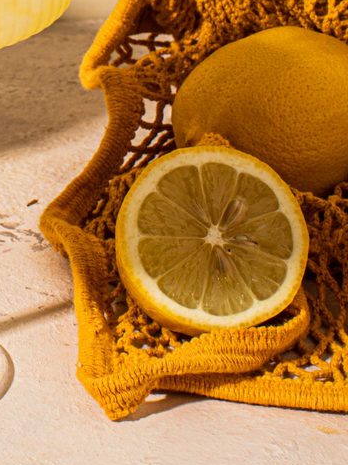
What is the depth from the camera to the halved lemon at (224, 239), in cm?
79.5
